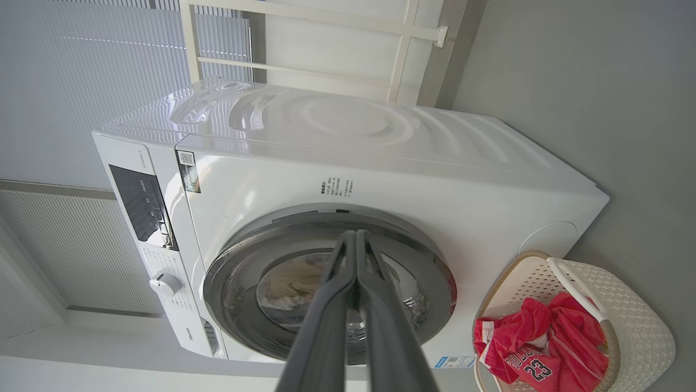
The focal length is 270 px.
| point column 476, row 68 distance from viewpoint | 37.7 in |
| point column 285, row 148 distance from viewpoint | 17.3 in |
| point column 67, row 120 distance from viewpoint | 51.8 in |
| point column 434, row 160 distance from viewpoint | 18.6 in |
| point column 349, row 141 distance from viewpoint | 19.8 in |
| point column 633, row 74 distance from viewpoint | 16.9 in |
